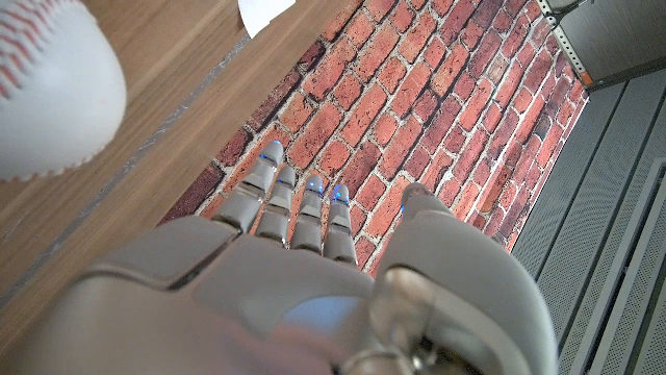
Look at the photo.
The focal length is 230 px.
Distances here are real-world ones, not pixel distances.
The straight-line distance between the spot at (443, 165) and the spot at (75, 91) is 75.9 cm.
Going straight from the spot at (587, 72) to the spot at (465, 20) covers 176.3 cm.
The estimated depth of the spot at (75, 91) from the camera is 8.1 cm.
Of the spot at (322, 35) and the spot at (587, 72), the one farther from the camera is the spot at (587, 72).
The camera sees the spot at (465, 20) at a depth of 75.0 cm.
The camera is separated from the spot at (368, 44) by 64.6 cm.
